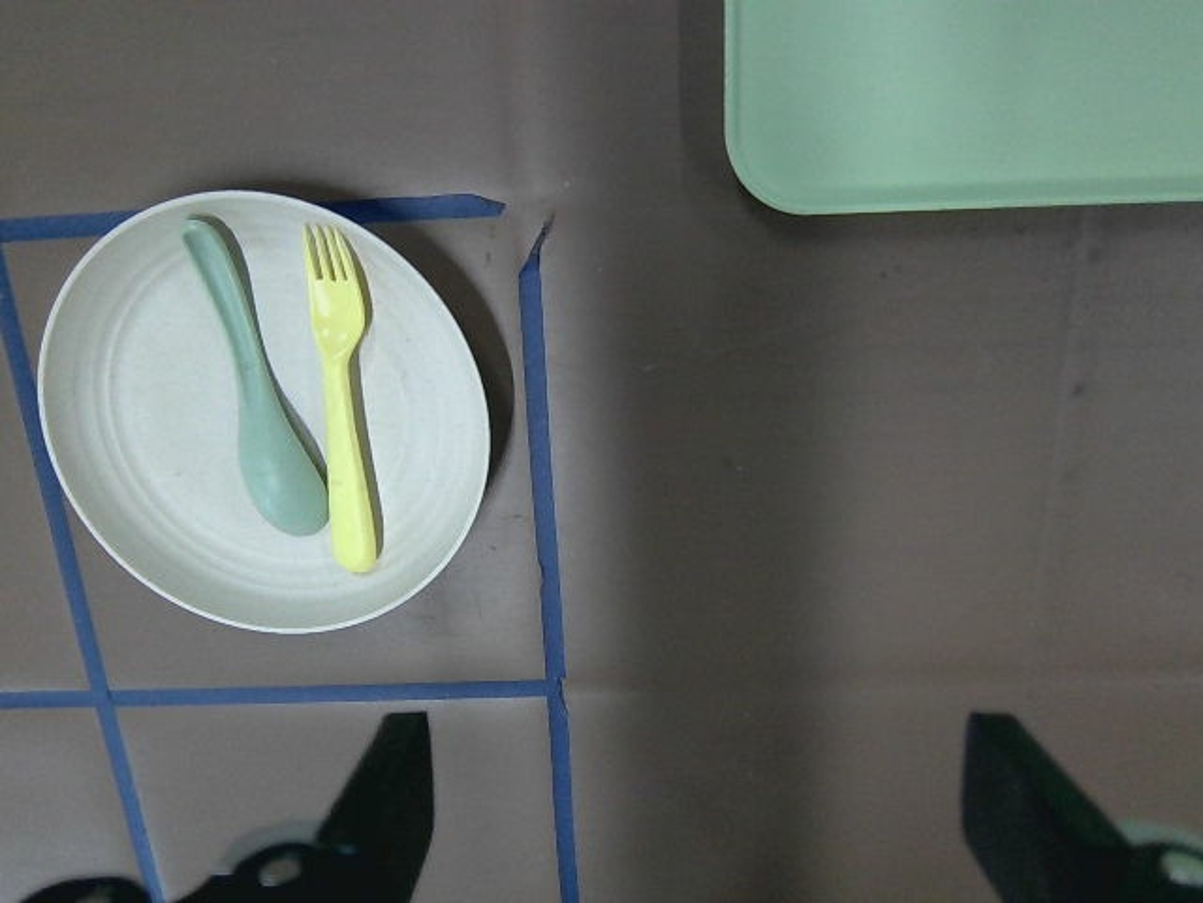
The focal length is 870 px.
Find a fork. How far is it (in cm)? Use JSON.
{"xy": [335, 296], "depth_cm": 37.6}
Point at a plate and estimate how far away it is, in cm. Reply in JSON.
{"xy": [136, 365], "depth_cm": 39.8}
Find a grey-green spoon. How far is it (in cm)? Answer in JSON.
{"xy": [286, 488], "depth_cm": 40.6}
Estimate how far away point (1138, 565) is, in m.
0.422
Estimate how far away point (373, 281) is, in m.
0.380
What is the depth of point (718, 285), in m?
0.385
